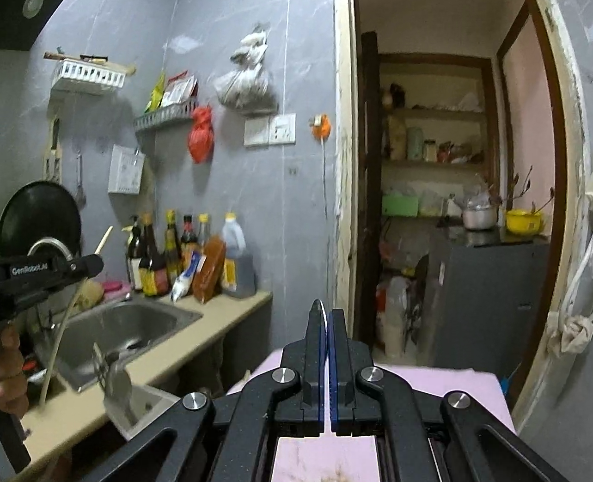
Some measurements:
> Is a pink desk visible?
Yes.
